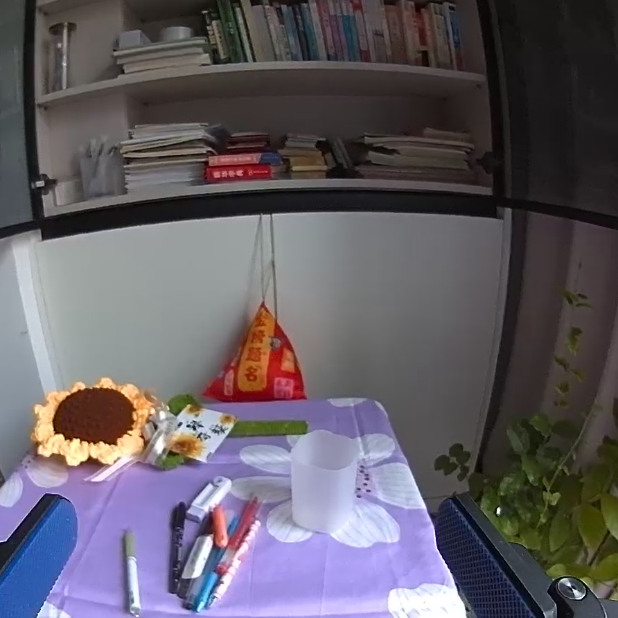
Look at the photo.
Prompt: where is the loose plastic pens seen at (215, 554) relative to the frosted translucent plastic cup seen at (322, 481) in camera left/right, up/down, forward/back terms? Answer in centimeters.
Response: left 11.2, then down 8.3, then back 0.1

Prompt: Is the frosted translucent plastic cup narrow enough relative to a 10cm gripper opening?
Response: Yes.

